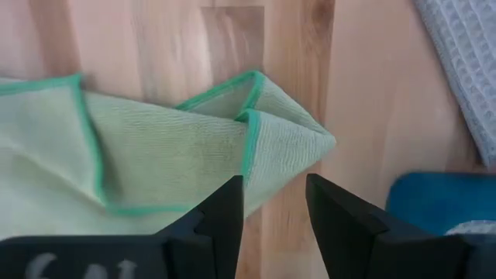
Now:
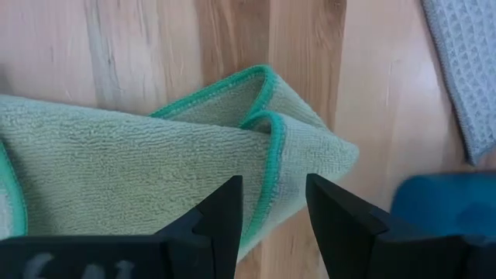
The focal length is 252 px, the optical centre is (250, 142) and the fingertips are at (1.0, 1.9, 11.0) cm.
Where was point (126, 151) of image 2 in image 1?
[156, 133]
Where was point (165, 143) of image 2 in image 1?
[180, 128]
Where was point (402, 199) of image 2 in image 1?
[396, 193]
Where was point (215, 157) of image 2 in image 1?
[213, 141]
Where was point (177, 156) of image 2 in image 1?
[188, 138]
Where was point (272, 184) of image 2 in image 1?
[249, 165]
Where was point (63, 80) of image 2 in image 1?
[122, 80]
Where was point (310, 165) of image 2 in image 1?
[282, 152]
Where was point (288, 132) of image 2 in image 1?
[262, 127]
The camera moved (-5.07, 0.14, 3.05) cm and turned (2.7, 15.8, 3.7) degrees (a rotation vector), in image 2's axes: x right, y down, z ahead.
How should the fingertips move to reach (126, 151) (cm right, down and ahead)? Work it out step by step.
Same point in image 1: (156, 133)
Lens distortion: small
Without the rotation = (156, 133) rotated by (-2.7, -15.8, -3.7) degrees = (65, 154)
Parallax in x = 65 − 126 = -61 px
Pixels from centre = 65 − 250 = -185 px
Depth = (focal length × move right − pixels from centre × move ahead) / parallax = (252 × (-5.07) − (-185) × 3.05) / (-61) = (-1277.64 − (-564.25)) / (-61) = -713.39 / (-61) = 11.7 cm
Right of the camera = (x − centre x) × depth / focal length = (126 − 250) × 11.7 / 252 = -5.8 cm
Down from the camera = (y − centre y) × depth / focal length = (151 − 142) × 11.7 / 252 = 0.4 cm
From the fingertips = (right, down, depth) − fingertips = (-5.8, 0.4, 11.7) − (1.0, 1.9, 11.0) = (-6.8, -1.5, 0.7) cm
Is that point where the fingertips would close? no
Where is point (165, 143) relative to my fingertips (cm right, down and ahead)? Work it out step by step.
Same point in image 1: (180, 128)
Lens distortion: small
Without the rotation = (180, 128) rotated by (-2.7, -15.8, -3.7) degrees = (96, 146)
Parallax in x = 96 − 165 = -69 px
Pixels from centre = 96 − 250 = -154 px
Depth = (focal length × move right − pixels from centre × move ahead) / parallax = (252 × (-5.07) − (-154) × 3.05) / (-69) = (-1277.64 − (-469.7)) / (-69) = -807.94 / (-69) = 11.7 cm
Right of the camera = (x − centre x) × depth / focal length = (165 − 250) × 11.7 / 252 = -3.9 cm
Down from the camera = (y − centre y) × depth / focal length = (143 − 142) × 11.7 / 252 = 0.0 cm
From the fingertips = (right, down, depth) − fingertips = (-3.9, 0.0, 11.7) − (1.0, 1.9, 11.0) = (-4.9, -1.9, 0.7) cm
Is that point where the fingertips would close? maybe
